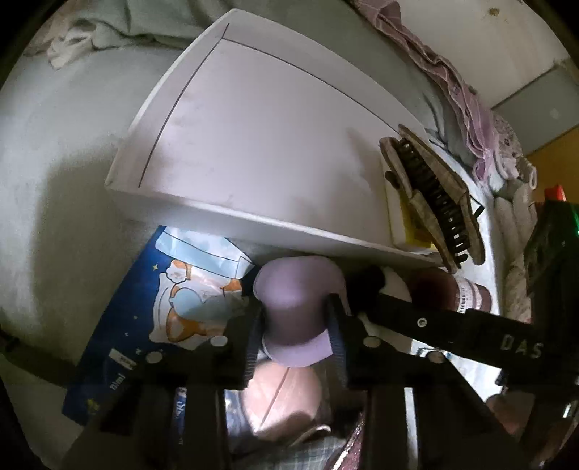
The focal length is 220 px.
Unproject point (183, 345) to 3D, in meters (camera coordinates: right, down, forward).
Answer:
(-0.055, 0.051, 0.091)

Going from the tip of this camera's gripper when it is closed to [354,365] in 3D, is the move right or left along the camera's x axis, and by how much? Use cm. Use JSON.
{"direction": "right", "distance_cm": 2.1}

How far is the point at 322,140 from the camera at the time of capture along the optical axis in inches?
6.59

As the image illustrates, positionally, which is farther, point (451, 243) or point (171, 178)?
point (451, 243)

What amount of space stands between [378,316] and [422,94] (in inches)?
11.94

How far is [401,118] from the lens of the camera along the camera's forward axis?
230mm

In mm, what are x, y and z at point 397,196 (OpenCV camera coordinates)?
(94, -42, 185)

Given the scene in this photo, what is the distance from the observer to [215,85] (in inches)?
4.96

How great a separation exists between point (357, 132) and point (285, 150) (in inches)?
3.97

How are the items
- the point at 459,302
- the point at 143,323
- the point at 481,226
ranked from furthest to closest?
the point at 481,226 > the point at 459,302 > the point at 143,323

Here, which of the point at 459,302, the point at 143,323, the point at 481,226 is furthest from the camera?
the point at 481,226

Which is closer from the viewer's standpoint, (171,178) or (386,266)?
(171,178)

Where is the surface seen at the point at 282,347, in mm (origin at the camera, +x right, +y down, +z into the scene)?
(-6, 54, 106)

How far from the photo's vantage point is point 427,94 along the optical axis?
8.79 inches

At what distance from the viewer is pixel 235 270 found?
0.378 feet

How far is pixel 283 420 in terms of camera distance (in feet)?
0.32

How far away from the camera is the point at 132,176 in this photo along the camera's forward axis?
0.08 m

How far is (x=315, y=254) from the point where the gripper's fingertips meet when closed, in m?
0.03

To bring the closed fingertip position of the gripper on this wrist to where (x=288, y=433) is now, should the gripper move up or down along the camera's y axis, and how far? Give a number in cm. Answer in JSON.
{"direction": "down", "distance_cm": 7.9}

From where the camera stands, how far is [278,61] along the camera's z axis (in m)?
0.16

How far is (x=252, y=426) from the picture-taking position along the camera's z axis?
0.09 metres

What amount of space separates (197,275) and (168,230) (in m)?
0.03

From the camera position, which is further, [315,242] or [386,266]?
[386,266]

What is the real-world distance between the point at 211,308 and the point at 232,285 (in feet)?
0.06

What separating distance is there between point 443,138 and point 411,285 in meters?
0.37

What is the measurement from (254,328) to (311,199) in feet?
0.30

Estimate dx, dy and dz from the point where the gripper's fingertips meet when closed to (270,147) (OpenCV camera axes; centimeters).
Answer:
(-1.5, -9.9, 0.8)
